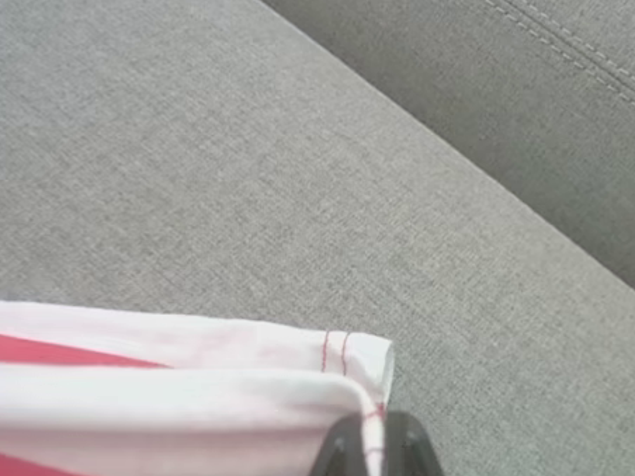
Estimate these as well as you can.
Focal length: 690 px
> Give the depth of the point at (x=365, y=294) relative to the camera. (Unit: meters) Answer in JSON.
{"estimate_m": 0.206}
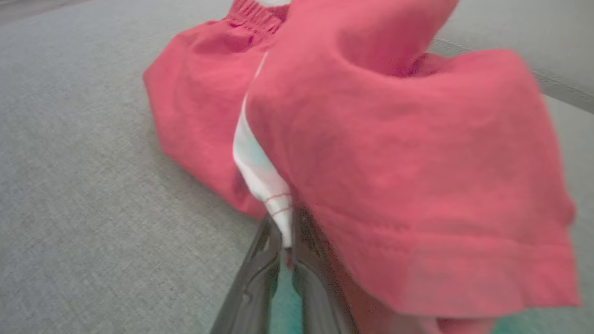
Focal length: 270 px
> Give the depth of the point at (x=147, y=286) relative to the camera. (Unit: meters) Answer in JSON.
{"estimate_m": 0.095}
